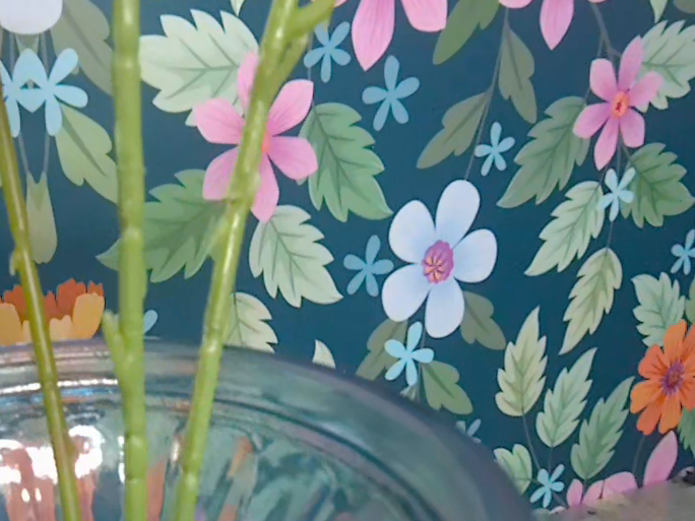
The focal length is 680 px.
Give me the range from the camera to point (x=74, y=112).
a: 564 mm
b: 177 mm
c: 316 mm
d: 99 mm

c

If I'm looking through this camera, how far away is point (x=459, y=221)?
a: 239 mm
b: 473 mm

b

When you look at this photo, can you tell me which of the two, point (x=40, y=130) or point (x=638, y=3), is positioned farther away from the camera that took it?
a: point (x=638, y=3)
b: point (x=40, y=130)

a

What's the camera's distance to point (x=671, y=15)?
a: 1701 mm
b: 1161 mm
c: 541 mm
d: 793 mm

c

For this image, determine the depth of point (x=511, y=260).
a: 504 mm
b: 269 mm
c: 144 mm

a

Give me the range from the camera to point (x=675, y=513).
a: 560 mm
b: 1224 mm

a

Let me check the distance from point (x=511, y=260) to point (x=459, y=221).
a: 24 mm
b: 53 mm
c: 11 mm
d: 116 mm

b

